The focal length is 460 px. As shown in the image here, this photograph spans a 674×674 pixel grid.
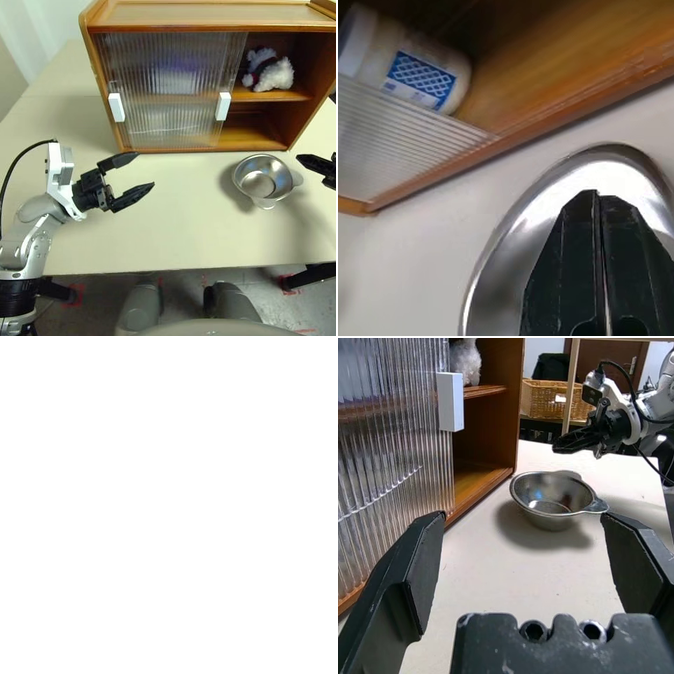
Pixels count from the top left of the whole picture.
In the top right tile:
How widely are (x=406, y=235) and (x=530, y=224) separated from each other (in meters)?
0.24

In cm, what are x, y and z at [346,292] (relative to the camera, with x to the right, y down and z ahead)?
(-17.4, 13.8, 51.6)

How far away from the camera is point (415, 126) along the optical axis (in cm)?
30.8

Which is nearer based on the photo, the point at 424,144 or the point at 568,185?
the point at 568,185

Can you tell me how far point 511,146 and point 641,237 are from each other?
0.24 m

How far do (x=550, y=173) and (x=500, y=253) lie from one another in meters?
0.06

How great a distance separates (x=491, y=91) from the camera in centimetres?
34.8

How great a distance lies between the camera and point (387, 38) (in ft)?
1.12

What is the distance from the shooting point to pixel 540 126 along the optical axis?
28.8cm

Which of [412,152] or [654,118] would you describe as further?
[412,152]

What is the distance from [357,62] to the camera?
0.33 m

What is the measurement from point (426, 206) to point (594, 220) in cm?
34.4

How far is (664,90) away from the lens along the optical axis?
235 millimetres

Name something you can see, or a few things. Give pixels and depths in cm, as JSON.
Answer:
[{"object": "squat white plastic jar", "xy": [401, 59], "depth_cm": 34.5}]

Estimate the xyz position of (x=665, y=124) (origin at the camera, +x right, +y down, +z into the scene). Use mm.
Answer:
(81, -22, 227)

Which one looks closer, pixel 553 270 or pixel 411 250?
pixel 553 270

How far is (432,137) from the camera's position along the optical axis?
0.32 m

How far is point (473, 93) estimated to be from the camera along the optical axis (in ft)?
1.22
